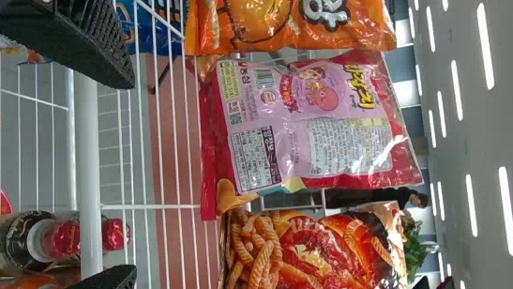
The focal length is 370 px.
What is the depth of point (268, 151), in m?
0.342
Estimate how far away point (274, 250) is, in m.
0.361
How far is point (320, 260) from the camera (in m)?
0.358
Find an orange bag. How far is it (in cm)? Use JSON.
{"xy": [266, 1], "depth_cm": 36.9}
